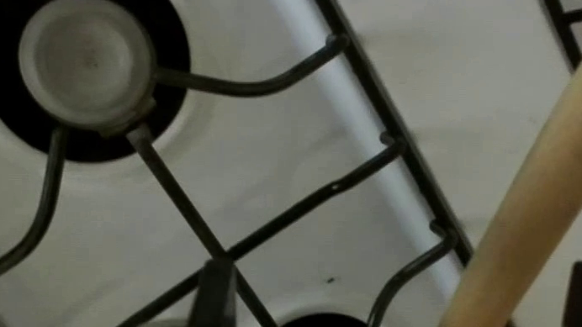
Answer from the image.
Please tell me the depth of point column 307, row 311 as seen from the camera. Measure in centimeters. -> 35.1 centimetres
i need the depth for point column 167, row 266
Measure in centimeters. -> 32.6 centimetres
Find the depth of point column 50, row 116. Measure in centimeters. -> 29.9 centimetres
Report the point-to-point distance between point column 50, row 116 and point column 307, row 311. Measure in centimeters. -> 17.4 centimetres
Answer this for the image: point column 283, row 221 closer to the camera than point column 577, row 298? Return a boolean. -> false
